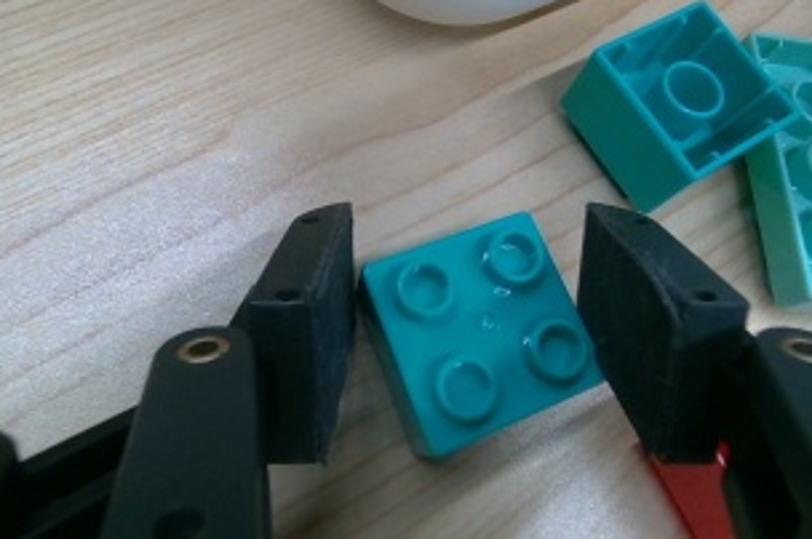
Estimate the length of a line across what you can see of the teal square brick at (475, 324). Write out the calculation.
Real size ~ 3.5 cm
Opposite edges: (443, 235), (510, 421)
Size in pixels = sqrt((510 - 443)**2 + (421 - 235)**2) = 198 px
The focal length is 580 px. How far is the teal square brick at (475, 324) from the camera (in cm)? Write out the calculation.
Depth = focal length * real size / size in pixels = 580 * 3.5 / 198 = 10.3 cm
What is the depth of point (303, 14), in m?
0.132
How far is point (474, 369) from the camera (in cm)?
9.9
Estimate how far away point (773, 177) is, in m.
0.123
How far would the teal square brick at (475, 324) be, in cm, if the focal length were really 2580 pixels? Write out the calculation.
Depth = focal length * real size / size in pixels = 2580 * 3.5 / 198 = 45.6 cm
